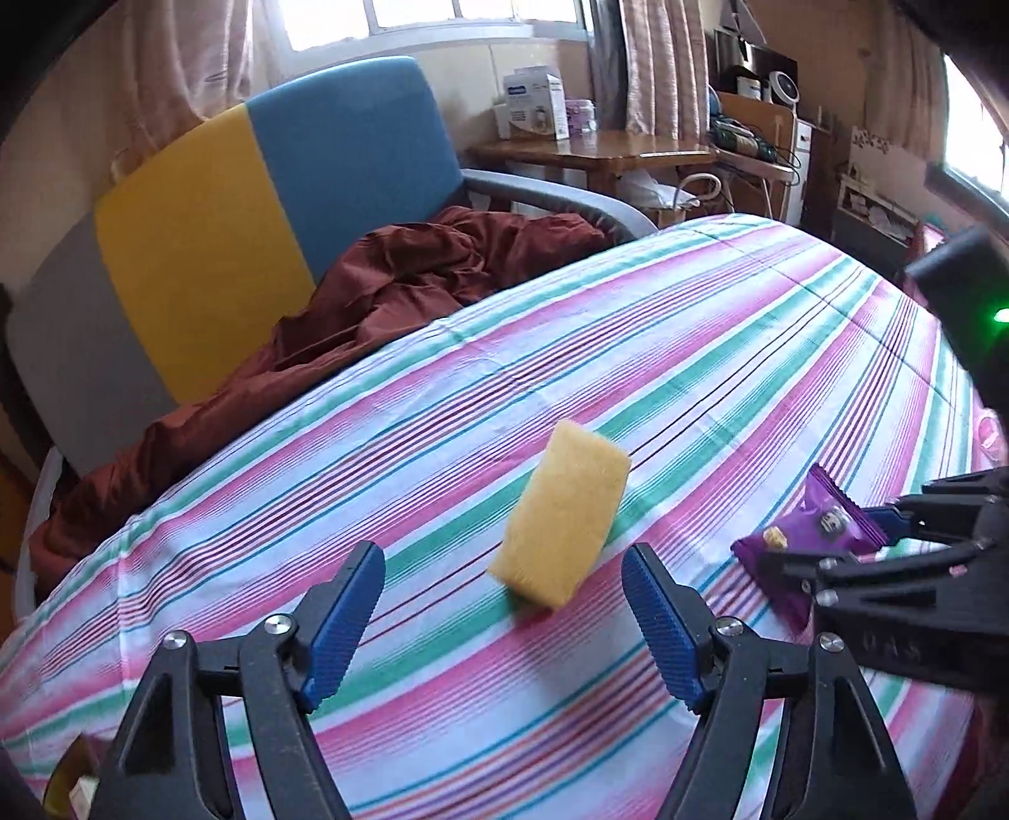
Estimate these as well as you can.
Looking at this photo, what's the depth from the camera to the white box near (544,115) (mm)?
750 mm

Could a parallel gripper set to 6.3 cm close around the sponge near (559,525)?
Yes

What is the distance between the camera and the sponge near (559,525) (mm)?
125 mm

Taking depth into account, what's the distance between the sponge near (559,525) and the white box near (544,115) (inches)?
43.0 in

